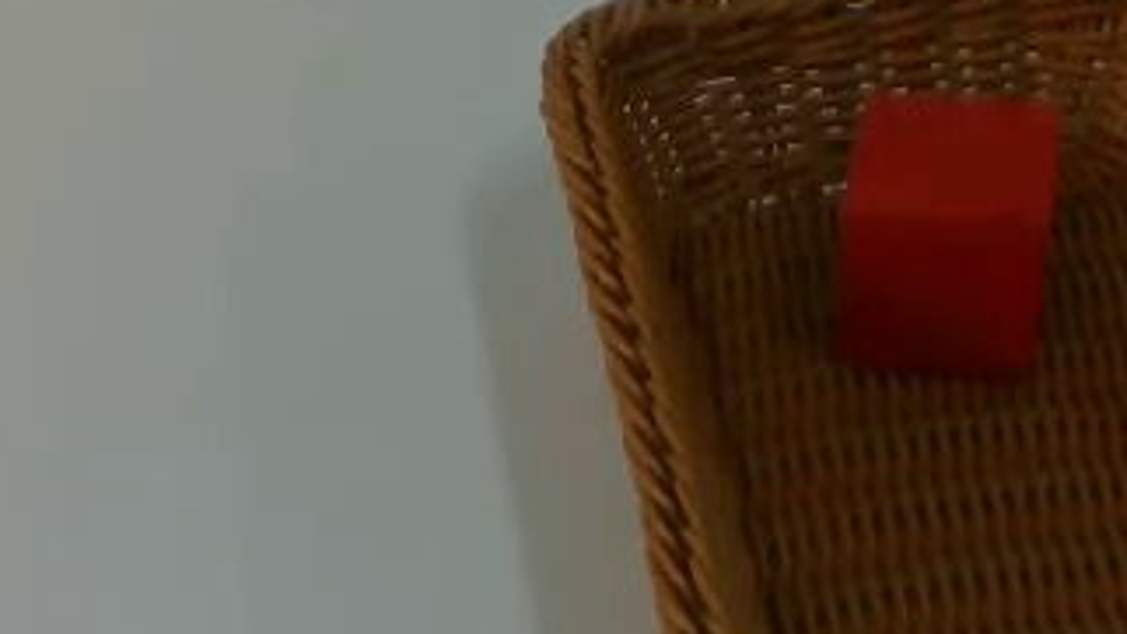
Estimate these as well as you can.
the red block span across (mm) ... 50
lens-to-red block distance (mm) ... 518
